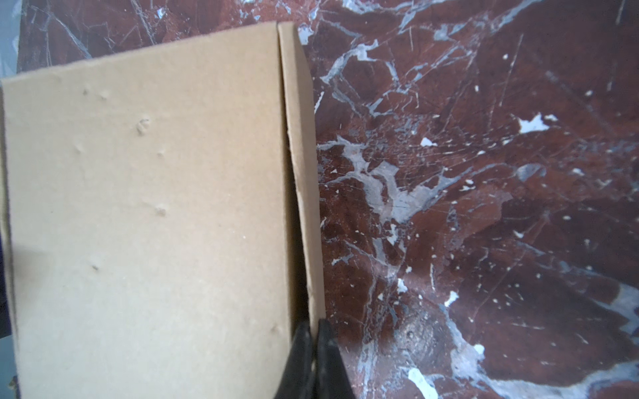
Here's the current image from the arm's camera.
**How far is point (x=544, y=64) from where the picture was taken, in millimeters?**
Estimated at 117 mm.

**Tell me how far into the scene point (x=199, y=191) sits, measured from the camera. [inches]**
Depth: 3.6 in.

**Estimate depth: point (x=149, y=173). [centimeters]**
It's 9.6 cm away.

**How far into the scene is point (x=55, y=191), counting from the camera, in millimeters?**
It's roughly 107 mm from the lens.

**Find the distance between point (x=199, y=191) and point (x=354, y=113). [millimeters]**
They're about 113 mm apart.

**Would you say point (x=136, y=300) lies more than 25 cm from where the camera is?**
no

